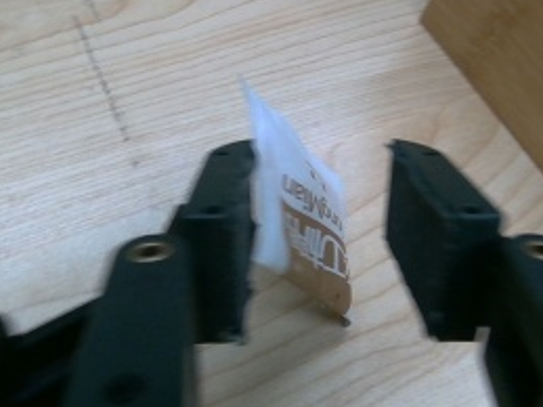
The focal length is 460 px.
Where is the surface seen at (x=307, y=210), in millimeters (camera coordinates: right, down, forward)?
(8, 2, 101)

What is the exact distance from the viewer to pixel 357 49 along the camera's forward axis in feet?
0.648

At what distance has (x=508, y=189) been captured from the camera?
0.174m

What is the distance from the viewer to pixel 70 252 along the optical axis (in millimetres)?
141

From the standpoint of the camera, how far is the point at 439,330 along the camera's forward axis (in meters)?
0.084

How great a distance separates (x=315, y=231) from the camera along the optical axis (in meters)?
0.103

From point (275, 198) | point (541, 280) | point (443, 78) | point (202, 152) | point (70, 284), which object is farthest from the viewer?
point (443, 78)

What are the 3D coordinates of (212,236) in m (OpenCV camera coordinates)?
(-0.010, 0.006, 0.079)

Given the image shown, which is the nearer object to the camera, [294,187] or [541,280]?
[541,280]

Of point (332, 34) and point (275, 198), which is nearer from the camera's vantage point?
point (275, 198)

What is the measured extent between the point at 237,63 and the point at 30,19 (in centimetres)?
8.2

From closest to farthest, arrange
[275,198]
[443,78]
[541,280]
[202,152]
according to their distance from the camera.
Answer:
[541,280] → [275,198] → [202,152] → [443,78]

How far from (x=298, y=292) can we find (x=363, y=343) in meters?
0.025

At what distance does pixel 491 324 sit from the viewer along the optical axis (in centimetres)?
7.8

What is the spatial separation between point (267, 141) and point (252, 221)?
18 millimetres

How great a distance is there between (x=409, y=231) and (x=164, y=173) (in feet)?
0.305

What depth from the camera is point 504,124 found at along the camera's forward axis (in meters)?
0.189

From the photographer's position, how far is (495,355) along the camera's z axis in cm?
7.4

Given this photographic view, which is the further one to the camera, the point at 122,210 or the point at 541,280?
the point at 122,210

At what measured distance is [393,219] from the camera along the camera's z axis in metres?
0.102

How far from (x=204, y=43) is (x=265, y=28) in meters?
0.028

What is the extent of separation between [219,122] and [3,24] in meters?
0.092

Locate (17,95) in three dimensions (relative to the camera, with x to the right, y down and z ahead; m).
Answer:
(-0.089, -0.038, 0.162)
